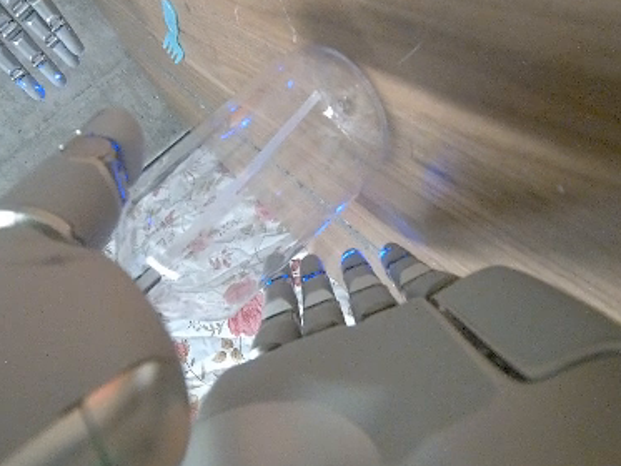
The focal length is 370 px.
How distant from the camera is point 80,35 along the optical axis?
0.789 m

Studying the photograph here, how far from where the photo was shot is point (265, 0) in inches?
6.78

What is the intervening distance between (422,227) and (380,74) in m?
0.083

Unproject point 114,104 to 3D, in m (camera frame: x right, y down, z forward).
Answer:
(-0.466, -0.281, 0.889)

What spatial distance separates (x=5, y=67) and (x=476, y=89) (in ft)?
1.480

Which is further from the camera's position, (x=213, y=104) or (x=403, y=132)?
(x=213, y=104)

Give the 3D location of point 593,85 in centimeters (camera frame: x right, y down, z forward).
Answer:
(5.9, -2.8, 7.9)

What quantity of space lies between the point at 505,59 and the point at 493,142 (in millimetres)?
27

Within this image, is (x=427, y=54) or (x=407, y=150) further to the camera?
(x=407, y=150)

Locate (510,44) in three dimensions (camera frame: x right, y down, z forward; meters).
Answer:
(0.047, -0.041, 0.088)

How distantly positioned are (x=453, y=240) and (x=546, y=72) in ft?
0.324

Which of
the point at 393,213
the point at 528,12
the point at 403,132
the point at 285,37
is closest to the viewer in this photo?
the point at 528,12

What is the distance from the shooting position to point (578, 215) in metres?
0.104

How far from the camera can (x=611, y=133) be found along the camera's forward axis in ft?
0.269

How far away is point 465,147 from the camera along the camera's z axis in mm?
125

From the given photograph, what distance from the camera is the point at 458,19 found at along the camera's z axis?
9.5 centimetres

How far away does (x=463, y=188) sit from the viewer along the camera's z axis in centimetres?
14.2

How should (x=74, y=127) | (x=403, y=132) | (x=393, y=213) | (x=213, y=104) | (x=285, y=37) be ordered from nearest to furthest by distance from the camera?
1. (x=403, y=132)
2. (x=285, y=37)
3. (x=393, y=213)
4. (x=213, y=104)
5. (x=74, y=127)

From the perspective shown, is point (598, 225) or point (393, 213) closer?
point (598, 225)

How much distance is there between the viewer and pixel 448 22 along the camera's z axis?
0.321 ft

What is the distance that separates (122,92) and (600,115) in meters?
0.995

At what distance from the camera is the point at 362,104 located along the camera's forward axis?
0.143 m

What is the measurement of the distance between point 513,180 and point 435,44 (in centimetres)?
4.5
